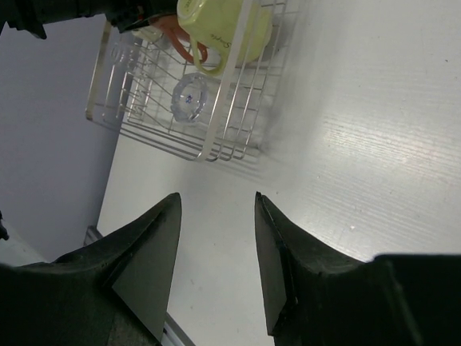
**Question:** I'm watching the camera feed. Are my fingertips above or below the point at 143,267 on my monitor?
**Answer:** Above.

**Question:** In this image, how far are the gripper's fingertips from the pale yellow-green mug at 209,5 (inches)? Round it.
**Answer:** 12 inches.

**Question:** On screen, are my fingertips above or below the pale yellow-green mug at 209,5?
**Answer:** Below.

